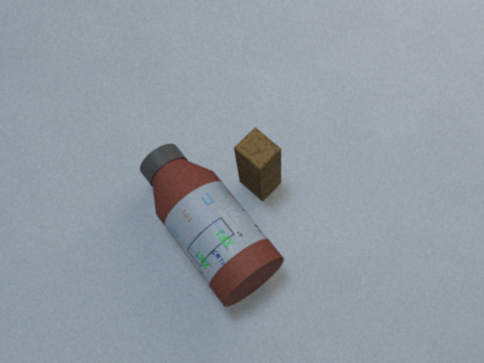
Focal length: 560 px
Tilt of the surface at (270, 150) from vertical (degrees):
89
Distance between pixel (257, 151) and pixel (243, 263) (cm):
7
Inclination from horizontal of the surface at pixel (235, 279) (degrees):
25
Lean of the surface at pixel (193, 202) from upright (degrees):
85
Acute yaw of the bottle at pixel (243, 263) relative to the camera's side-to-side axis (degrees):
53
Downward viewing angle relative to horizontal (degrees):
67
